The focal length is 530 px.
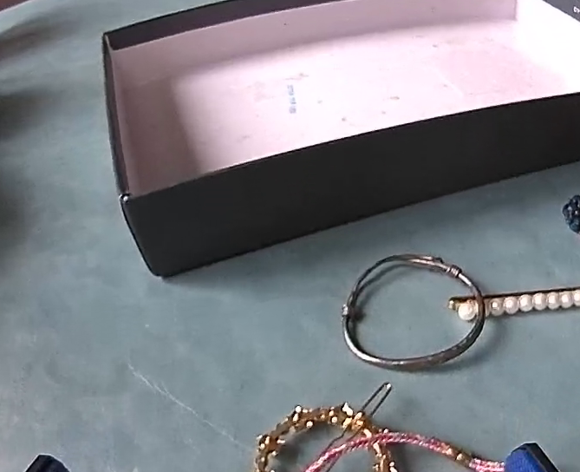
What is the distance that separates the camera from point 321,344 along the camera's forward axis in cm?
17.1

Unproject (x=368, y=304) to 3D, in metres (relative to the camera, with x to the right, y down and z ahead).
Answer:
(0.027, 0.023, 0.181)

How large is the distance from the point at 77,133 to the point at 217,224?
0.479 ft

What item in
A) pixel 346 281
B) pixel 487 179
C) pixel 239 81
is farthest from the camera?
pixel 239 81

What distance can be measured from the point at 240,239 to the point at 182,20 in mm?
170

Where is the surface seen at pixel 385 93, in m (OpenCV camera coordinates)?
(0.051, -0.077, 0.277)

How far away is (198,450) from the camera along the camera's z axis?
14.7 centimetres

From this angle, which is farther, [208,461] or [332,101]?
[332,101]

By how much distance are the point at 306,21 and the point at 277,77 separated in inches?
2.15

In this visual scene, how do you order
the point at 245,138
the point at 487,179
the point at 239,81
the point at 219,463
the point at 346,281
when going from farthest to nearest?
1. the point at 239,81
2. the point at 245,138
3. the point at 487,179
4. the point at 346,281
5. the point at 219,463

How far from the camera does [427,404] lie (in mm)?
152

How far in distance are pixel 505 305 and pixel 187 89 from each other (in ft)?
0.694

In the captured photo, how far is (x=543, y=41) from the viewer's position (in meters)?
0.331

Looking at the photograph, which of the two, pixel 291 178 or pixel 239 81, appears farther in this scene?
pixel 239 81

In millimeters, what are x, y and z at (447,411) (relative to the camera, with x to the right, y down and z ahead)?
(48, 52, 150)

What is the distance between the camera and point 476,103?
267 mm

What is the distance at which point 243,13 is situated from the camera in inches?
12.00

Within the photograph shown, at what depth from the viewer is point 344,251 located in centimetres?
20.0

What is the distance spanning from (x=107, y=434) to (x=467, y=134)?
0.168 m

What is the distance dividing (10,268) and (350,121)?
0.566 ft

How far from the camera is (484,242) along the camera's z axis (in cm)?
19.8

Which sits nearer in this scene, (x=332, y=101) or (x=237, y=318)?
(x=237, y=318)

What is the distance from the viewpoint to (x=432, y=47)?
1.046ft
